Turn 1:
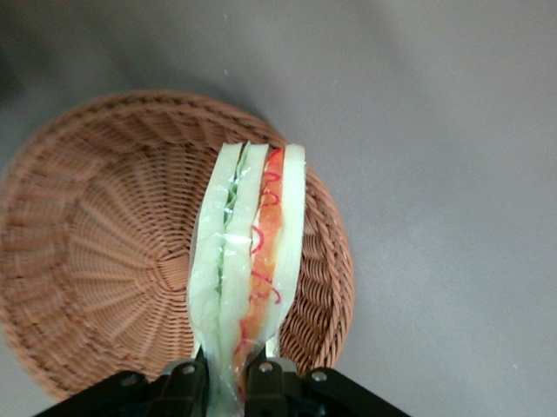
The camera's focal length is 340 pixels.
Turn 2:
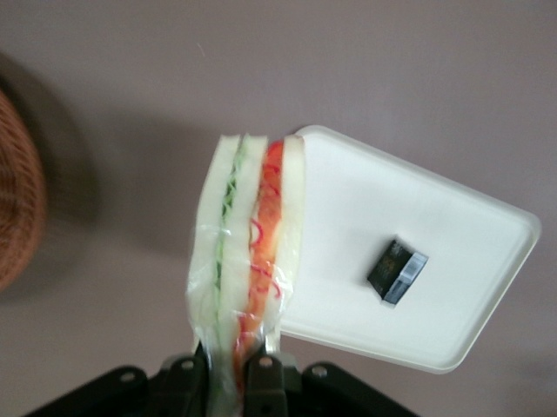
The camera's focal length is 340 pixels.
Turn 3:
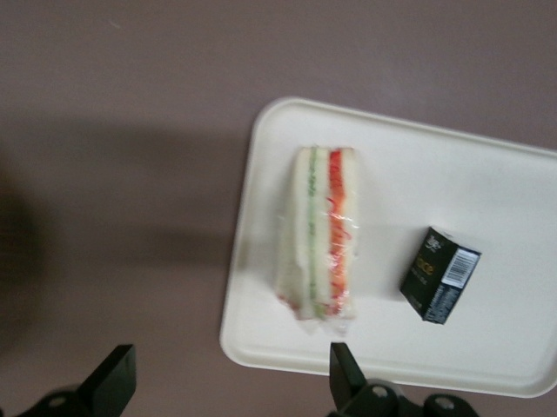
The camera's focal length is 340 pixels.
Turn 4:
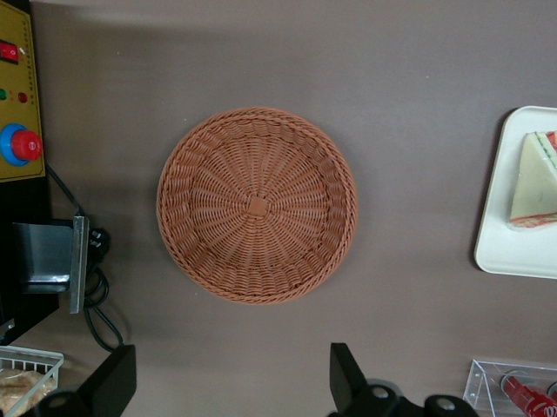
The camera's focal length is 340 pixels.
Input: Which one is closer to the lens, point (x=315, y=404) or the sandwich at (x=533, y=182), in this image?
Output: The sandwich at (x=533, y=182)
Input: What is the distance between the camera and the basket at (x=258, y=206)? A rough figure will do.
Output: 533 mm
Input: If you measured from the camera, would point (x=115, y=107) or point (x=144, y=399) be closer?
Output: Point (x=115, y=107)
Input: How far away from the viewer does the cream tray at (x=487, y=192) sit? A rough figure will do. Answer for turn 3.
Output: 328 mm
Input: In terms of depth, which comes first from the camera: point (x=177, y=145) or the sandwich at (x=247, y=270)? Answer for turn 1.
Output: The sandwich at (x=247, y=270)
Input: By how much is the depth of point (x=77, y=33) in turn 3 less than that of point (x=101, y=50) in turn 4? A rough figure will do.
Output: 234 mm
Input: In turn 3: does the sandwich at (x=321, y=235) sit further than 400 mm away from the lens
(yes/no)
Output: No
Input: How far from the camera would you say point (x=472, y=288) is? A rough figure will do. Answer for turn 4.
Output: 575 mm
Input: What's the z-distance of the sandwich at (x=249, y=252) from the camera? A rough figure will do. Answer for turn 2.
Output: 133 mm
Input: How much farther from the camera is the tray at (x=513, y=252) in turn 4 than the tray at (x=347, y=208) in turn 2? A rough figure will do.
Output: 127 mm
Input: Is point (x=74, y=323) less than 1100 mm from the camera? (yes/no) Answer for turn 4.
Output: Yes
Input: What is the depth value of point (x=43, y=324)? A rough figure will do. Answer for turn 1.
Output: 296 mm
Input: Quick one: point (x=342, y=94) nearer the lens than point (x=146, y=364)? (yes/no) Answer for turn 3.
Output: Yes
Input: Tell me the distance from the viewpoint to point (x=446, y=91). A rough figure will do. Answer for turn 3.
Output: 301 mm
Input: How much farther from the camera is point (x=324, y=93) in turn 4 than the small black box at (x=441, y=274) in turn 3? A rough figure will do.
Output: 214 mm
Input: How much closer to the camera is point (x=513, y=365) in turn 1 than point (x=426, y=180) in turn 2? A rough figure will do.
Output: 123 mm
